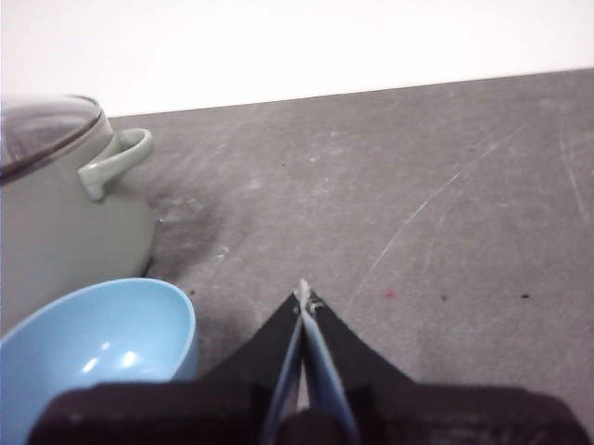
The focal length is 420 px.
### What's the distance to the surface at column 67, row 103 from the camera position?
About 14.7 inches.

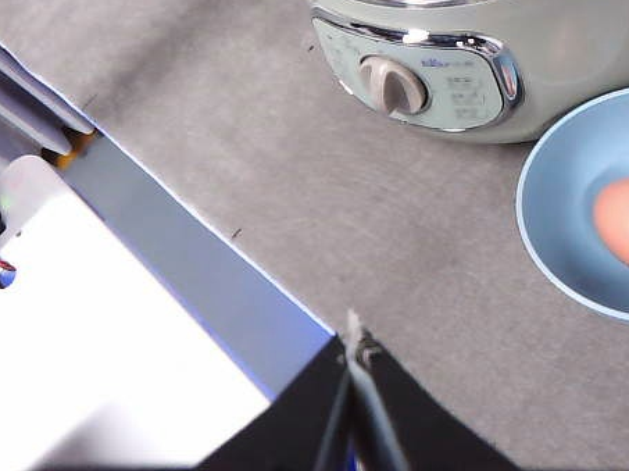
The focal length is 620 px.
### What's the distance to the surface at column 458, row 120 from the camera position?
About 13.0 inches.

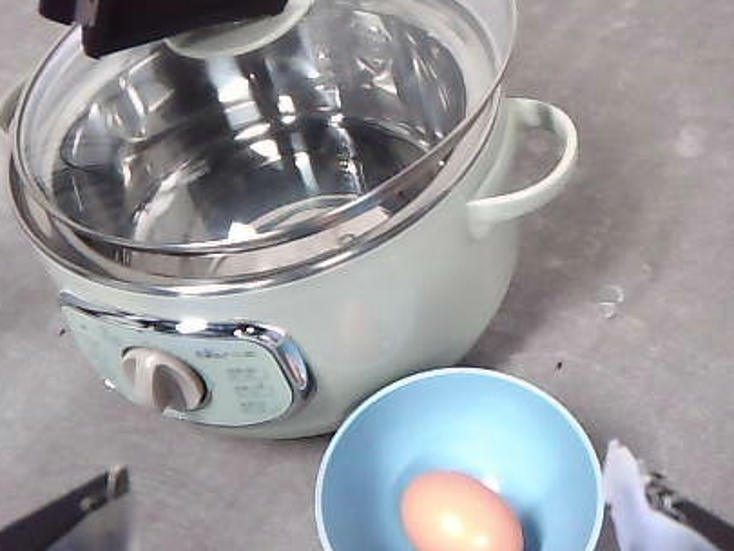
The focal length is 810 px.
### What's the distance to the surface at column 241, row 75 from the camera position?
About 18.6 inches.

